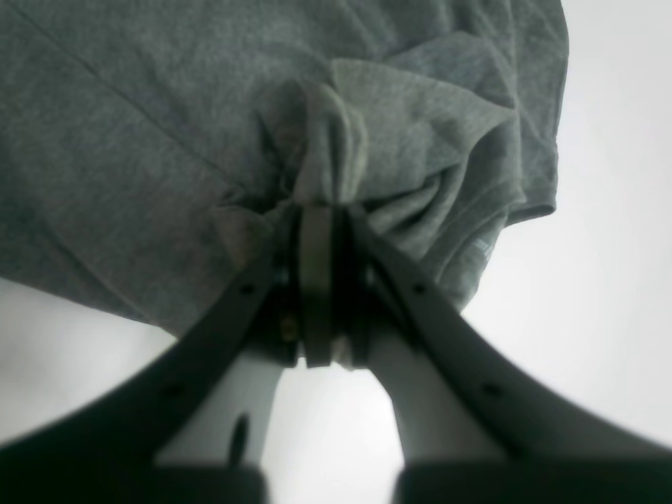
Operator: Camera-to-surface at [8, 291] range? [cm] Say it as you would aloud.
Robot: Nineteen centimetres
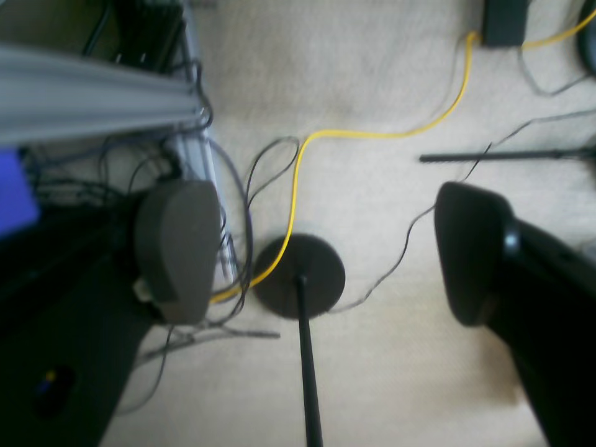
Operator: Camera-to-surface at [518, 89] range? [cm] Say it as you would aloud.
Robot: Seventy-two centimetres
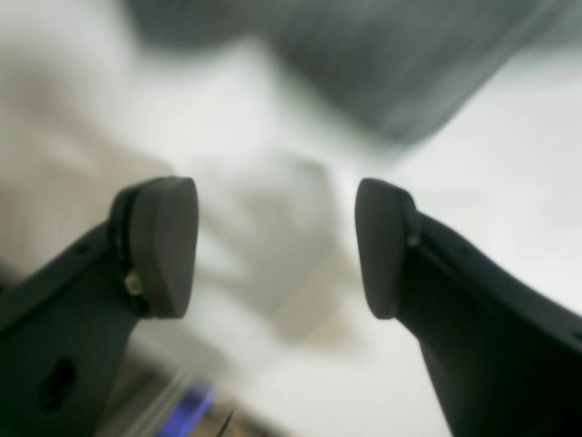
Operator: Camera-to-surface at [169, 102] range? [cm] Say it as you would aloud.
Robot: Fifteen centimetres
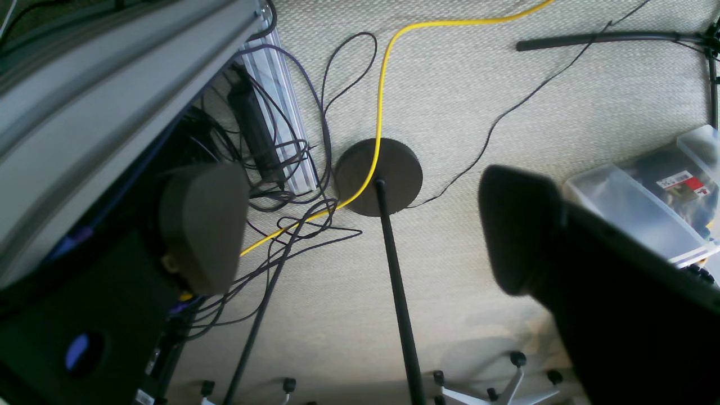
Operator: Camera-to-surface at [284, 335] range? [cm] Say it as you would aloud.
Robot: One hundred twenty-nine centimetres
